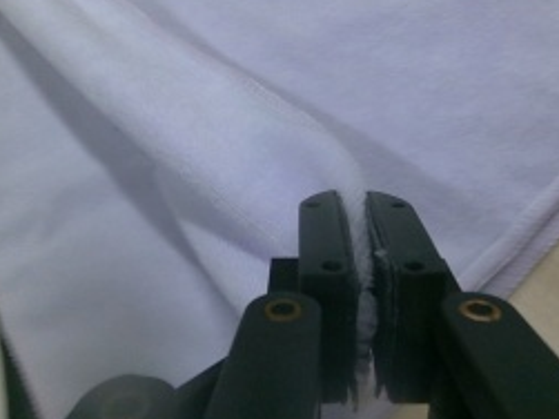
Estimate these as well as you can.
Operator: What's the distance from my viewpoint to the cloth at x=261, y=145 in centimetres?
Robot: About 14.3 cm.
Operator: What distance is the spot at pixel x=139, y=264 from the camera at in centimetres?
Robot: About 17.8 cm.
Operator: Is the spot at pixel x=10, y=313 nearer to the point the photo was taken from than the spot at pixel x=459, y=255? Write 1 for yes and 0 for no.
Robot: 0
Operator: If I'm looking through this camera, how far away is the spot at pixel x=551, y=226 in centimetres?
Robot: About 15.3 cm.
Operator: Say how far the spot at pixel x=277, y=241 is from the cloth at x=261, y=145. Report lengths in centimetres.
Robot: About 3.1 cm.
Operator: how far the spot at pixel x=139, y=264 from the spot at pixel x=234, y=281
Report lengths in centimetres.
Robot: About 4.9 cm.
